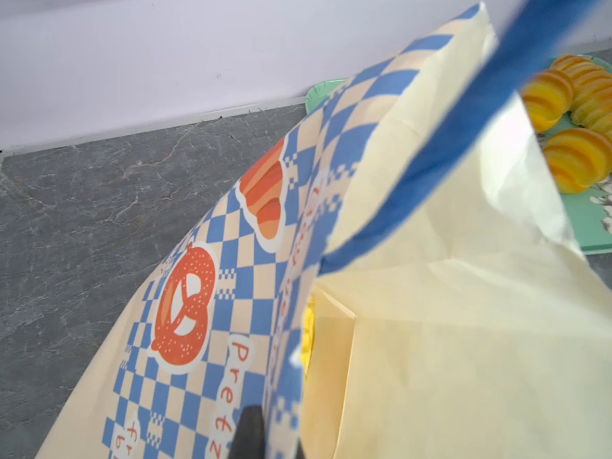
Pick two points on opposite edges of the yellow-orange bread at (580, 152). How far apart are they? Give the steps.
Real size ≈ 6.6 cm
Edges: (570, 129), (594, 184)
Size in pixels = sqrt((594 - 570)^2 + (184 - 129)^2) = 60 px
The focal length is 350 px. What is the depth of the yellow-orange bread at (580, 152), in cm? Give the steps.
Depth = focal length * real size / size in pixels = 350 * 6.6 / 60 = 38.5 cm
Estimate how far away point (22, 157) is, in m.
0.540
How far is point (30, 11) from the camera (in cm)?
42.5
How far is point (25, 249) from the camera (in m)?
0.453
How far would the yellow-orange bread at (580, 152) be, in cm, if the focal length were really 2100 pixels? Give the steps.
Depth = focal length * real size / size in pixels = 2100 * 6.6 / 60 = 231.0 cm
